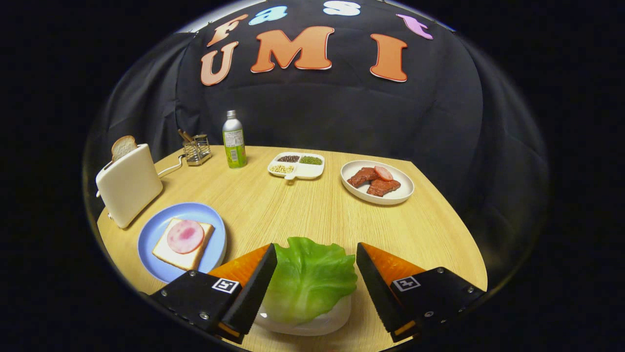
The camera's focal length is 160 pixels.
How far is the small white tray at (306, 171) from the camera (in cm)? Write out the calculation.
True size ≈ 16.9 cm
Edge pixels: (267, 165), (324, 165)
Size in pixels = 324 - 267 = 57 px
Distance = focal length * true size / size in pixels = 160 * 16.9 / 57 = 47.4 cm
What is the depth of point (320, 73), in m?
0.506
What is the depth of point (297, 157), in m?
0.535
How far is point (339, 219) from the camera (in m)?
0.298
